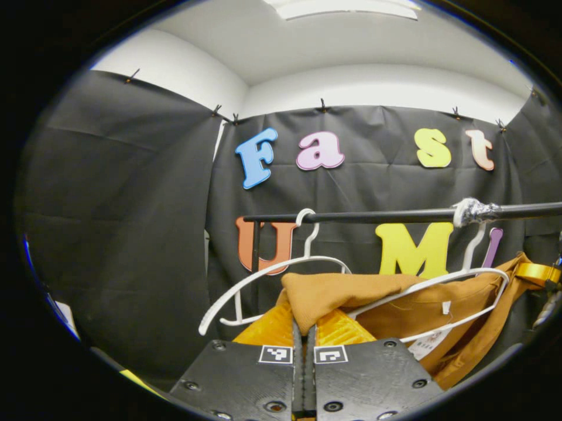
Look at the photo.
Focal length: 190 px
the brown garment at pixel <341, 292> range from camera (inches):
4.6
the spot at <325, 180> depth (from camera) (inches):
29.3
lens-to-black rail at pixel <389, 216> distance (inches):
7.5
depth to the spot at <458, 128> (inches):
19.9
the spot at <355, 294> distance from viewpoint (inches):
4.5
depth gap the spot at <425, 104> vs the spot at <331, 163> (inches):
5.5
